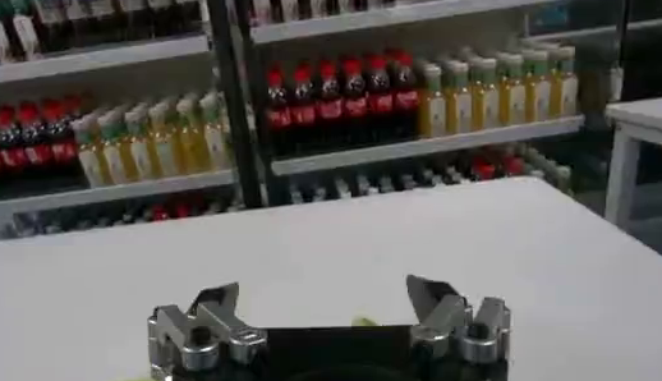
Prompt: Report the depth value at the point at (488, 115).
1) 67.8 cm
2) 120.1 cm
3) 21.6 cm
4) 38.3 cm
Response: 2) 120.1 cm

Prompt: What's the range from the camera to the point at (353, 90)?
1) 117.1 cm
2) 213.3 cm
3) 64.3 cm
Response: 1) 117.1 cm

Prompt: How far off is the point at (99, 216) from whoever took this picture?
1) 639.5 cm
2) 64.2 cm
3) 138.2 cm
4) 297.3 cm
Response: 3) 138.2 cm

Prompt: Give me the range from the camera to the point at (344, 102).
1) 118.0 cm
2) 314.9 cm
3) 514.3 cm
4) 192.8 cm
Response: 1) 118.0 cm

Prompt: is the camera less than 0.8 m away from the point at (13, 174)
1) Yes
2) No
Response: 2) No

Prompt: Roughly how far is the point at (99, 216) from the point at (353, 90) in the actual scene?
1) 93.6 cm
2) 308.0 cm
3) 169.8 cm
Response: 1) 93.6 cm

